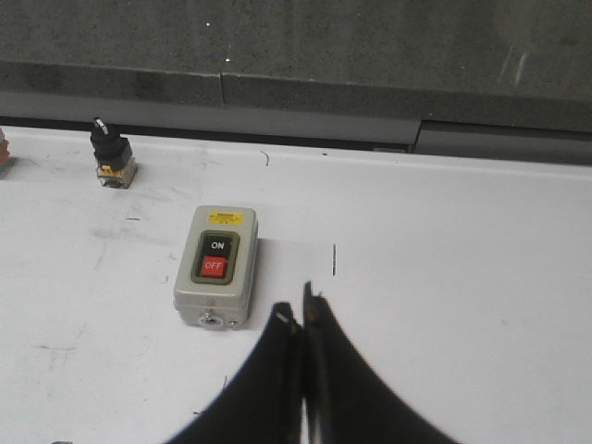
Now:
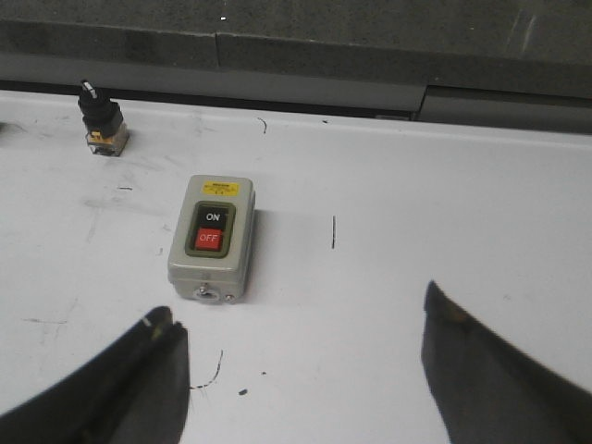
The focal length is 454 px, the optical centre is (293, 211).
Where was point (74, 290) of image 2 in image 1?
[82, 318]
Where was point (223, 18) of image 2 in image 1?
[228, 59]
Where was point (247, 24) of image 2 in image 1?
[251, 65]
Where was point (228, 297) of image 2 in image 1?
[231, 323]
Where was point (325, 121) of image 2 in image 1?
[324, 154]
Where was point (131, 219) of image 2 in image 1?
[139, 249]
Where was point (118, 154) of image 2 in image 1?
[127, 187]
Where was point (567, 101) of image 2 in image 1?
[556, 134]
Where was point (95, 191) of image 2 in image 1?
[104, 222]
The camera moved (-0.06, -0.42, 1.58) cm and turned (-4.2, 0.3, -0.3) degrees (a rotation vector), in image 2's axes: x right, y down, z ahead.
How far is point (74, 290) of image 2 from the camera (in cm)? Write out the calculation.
In image 1: (82, 318)
Lens distortion: small
Without the rotation = (82, 318) rotated by (4.2, -0.3, 0.3) degrees = (82, 283)
Parallax in x = 82 - 74 = 8 px, too small to triangulate
Depth by eye ≈ 37.6 cm
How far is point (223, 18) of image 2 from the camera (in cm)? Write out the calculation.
In image 1: (228, 59)
Lens distortion: small
Without the rotation = (228, 59) rotated by (4.2, -0.3, 0.3) degrees = (225, 20)
Parallax in x = 225 - 223 = 2 px, too small to triangulate
Depth by eye ≈ 46.5 cm
